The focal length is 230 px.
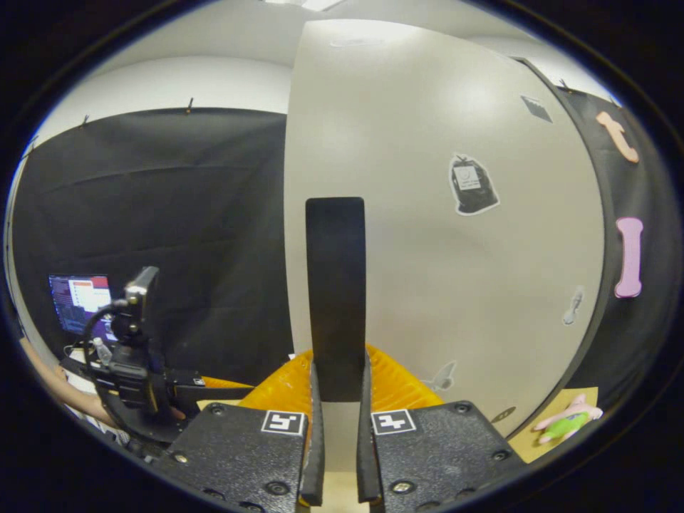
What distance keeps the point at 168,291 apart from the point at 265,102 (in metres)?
1.147

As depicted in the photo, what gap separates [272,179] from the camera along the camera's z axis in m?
0.956

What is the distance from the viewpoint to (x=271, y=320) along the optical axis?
1005 mm

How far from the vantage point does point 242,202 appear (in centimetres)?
89.8

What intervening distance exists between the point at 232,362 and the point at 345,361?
43.41 inches

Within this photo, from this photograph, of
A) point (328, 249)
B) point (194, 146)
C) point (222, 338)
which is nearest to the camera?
point (328, 249)

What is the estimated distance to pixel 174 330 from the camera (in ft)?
2.676

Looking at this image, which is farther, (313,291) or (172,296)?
(172,296)

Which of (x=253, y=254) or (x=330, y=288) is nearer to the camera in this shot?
(x=330, y=288)

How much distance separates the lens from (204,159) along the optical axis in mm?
782

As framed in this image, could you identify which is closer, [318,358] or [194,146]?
[318,358]

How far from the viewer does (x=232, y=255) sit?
35.59 inches

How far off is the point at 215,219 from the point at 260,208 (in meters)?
0.208

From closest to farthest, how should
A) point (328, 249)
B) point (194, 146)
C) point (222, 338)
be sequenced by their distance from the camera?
1. point (328, 249)
2. point (194, 146)
3. point (222, 338)

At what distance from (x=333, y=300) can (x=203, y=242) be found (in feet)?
3.086

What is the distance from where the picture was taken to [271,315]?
100.5 cm

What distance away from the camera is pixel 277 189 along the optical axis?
975 millimetres

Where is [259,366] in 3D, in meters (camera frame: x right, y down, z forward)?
(-0.415, 0.630, 0.980)

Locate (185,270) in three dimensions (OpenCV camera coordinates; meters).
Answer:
(-0.681, 0.065, 0.829)

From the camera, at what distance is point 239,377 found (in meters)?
0.929

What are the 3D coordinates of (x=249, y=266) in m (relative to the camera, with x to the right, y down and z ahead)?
(-0.407, 0.046, 0.943)

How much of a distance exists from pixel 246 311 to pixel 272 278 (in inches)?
8.50

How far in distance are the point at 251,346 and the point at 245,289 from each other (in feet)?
1.070
